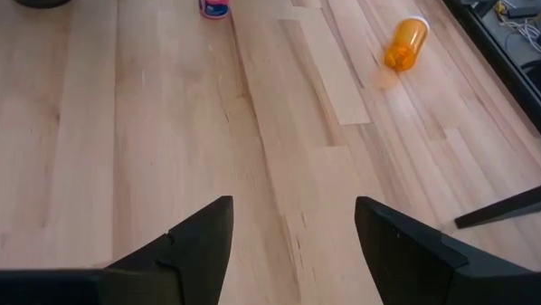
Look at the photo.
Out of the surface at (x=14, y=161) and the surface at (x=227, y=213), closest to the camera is the surface at (x=227, y=213).
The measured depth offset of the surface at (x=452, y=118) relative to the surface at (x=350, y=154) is 6.1 centimetres.
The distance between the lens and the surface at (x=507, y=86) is 43.6 centimetres.
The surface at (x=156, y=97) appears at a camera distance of 30.3 centimetres.
